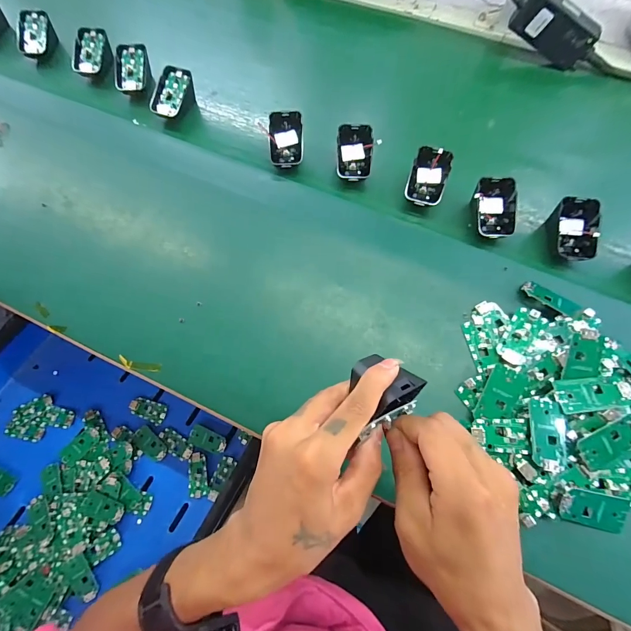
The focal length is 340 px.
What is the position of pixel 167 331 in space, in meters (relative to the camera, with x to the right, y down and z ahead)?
(-0.165, 0.018, 0.367)

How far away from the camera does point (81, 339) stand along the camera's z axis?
35.7 cm

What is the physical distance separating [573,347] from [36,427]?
0.758m

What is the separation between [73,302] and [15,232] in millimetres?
132

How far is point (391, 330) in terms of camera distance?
37.4cm

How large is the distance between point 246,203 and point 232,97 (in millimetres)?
204

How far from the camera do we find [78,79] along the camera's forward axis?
1.753 feet

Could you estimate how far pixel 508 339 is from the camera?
36.0 centimetres

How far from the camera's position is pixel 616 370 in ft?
1.168

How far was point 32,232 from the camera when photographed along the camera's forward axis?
403 millimetres

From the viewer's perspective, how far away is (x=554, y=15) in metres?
0.512

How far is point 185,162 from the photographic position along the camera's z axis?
1.521ft

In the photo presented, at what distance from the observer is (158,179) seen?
0.449 metres

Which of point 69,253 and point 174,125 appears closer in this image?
point 69,253

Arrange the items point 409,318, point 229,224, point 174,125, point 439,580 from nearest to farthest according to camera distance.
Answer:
1. point 439,580
2. point 409,318
3. point 229,224
4. point 174,125

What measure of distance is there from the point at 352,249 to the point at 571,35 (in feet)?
1.508

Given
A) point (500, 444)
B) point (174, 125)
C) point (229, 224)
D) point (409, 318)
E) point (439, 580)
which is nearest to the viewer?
point (439, 580)

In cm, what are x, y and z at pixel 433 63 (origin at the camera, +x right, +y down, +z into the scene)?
(20.4, -43.8, 61.7)

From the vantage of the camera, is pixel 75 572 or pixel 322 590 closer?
pixel 322 590

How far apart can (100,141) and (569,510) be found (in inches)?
27.42

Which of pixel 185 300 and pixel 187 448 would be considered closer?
pixel 185 300

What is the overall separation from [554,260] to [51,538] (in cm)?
78.3

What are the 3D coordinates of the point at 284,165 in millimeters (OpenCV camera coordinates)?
(-41, -197, 450)
